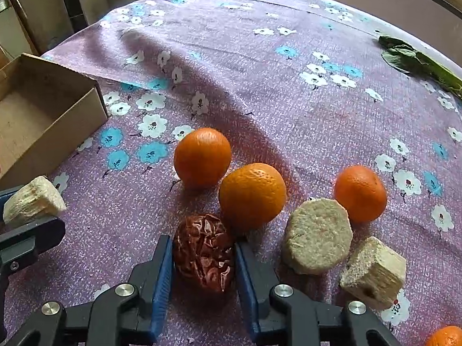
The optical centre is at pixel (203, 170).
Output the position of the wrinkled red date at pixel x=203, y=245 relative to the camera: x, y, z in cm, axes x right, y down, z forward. (0.1, 3.0, 10.8)
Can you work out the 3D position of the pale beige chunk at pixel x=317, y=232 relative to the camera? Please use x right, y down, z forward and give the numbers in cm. (5.2, 2.4, 10.0)
